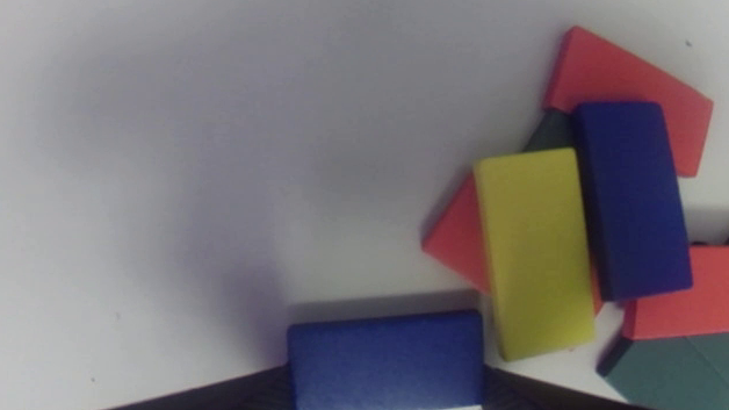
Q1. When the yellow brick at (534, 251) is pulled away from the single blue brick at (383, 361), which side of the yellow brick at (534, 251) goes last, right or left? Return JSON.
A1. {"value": "left"}

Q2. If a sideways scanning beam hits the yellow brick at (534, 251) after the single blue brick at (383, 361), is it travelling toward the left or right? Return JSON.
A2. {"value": "right"}

